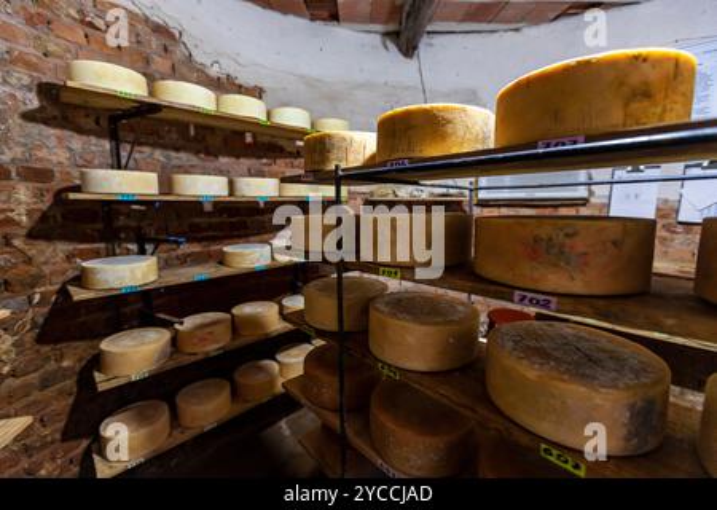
Measured end to end, the aging cheese at (598, 96) is approximately 300 mm.
